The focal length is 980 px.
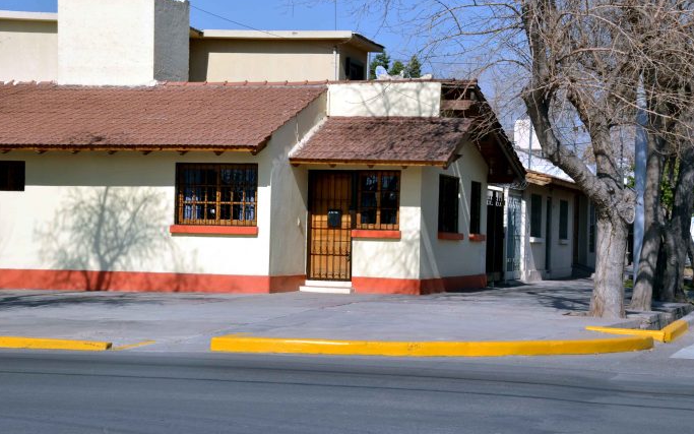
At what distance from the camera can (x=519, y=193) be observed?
2706 cm

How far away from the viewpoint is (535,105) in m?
13.5

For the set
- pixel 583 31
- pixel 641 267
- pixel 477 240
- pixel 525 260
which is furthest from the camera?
pixel 525 260

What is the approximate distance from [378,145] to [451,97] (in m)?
2.56

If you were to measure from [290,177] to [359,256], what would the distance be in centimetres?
211

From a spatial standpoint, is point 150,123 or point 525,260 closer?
point 150,123

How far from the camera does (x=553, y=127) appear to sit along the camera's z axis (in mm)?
14285

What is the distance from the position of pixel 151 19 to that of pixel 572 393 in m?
16.9

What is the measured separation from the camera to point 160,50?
919 inches

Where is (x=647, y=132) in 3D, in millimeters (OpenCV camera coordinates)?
(5082, -1425, 16540)

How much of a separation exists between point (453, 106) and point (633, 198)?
6.27m

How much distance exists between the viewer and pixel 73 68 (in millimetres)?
22949

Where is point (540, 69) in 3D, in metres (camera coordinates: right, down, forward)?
(2.63, -2.01, 13.33)

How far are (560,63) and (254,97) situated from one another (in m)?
8.75

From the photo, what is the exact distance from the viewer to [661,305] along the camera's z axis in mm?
18256

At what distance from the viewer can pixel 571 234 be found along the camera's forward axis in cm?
3277

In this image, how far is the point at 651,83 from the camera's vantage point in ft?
49.6

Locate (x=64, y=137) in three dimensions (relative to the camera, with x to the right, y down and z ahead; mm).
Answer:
(-5539, -1554, 19213)

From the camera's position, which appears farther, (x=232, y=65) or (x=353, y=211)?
(x=232, y=65)

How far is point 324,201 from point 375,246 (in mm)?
1552

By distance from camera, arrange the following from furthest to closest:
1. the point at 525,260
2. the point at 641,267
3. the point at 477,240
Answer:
the point at 525,260 → the point at 477,240 → the point at 641,267

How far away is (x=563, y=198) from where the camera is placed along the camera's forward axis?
3147cm

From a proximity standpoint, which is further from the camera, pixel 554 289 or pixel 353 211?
pixel 554 289
